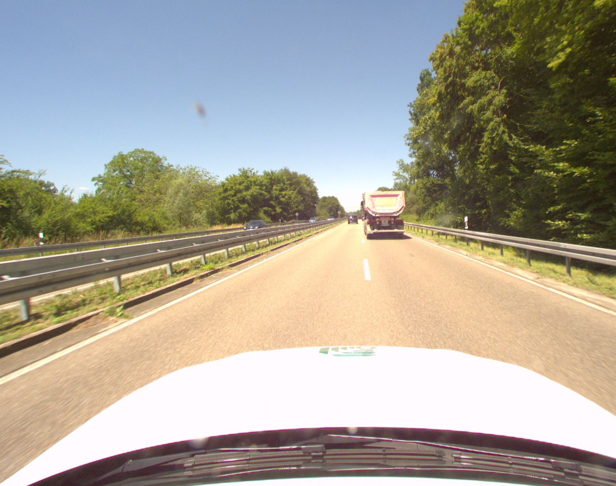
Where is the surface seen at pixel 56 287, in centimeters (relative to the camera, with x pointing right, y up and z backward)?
(-381, -64, -592)

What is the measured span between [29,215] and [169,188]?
2768cm

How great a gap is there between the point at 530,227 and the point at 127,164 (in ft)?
238

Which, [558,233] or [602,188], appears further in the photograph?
[558,233]

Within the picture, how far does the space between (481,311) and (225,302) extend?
4402 mm

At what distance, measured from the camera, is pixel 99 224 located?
96.4 ft

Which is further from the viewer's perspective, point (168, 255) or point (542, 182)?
point (542, 182)

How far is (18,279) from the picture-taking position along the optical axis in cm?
534

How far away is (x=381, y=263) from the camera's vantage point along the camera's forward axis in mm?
11236

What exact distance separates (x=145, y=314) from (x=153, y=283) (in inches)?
107

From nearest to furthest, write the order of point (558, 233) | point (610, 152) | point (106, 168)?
point (610, 152) < point (558, 233) < point (106, 168)

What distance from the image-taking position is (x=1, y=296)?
5.08 meters

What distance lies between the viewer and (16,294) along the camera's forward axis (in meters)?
5.28

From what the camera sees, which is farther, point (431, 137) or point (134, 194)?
point (134, 194)

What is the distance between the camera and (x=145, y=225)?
106 feet

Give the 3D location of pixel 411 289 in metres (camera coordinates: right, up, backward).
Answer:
(2.16, -0.94, -7.18)

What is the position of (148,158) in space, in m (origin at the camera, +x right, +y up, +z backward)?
(-31.44, 16.95, -72.83)

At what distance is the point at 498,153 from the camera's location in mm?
16994

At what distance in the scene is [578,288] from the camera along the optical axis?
6.65 meters

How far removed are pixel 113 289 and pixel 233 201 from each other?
4956cm

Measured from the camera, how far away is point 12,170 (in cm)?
2398

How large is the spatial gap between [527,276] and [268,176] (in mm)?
73618

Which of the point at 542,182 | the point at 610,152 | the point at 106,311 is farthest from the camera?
the point at 542,182
